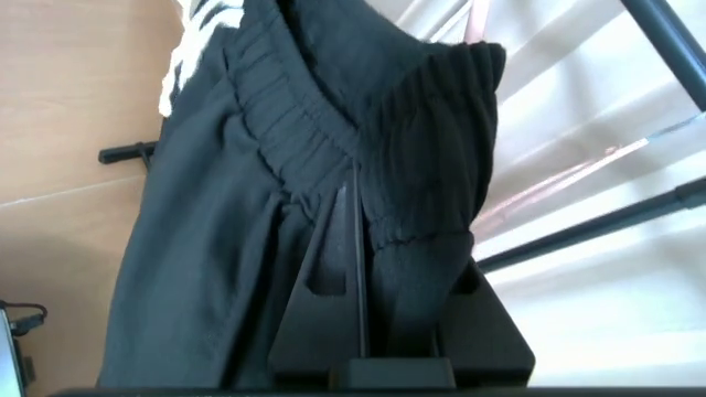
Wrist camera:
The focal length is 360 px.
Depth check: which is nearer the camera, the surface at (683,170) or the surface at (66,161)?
The surface at (683,170).

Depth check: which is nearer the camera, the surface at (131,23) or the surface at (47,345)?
The surface at (47,345).

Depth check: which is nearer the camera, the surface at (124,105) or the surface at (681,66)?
The surface at (681,66).

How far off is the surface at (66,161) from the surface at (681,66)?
1427 millimetres.

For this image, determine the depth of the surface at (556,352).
732 millimetres.

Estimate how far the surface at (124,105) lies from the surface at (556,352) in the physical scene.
1505 millimetres.

